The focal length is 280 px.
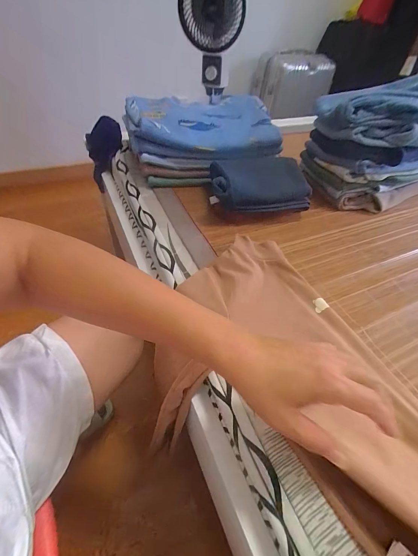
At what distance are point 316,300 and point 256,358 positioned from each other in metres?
0.268

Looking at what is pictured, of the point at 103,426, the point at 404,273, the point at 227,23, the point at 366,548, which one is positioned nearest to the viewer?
the point at 366,548

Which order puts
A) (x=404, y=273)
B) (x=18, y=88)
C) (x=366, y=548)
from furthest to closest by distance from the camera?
(x=18, y=88), (x=404, y=273), (x=366, y=548)

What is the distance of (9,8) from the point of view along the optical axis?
750 mm

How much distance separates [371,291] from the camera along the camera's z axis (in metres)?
0.504

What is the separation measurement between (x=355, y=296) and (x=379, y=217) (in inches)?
11.24

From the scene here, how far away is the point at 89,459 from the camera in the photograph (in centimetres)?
63.8

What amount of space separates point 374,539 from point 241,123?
2.490 feet

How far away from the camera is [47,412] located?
1.349 ft

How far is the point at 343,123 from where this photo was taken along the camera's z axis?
1.913ft

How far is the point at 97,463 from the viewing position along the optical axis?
2.088ft

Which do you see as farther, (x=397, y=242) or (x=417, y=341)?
(x=397, y=242)

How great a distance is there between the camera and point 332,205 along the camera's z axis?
67.3 centimetres

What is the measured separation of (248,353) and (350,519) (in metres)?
0.220

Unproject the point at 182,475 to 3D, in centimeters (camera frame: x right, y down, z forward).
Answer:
(-6.1, 45.4, 64.6)

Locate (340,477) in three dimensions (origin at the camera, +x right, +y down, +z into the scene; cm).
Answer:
(14.3, 21.7, 30.5)

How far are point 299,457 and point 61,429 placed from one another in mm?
345

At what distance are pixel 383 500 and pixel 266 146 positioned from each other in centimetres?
66.5

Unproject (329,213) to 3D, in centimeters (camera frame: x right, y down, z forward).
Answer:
(28.4, -15.1, 66.0)

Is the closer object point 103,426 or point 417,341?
point 417,341

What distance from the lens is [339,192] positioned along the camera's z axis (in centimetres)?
66.8

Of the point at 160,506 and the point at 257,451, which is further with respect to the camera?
the point at 160,506

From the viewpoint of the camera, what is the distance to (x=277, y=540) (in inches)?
11.96
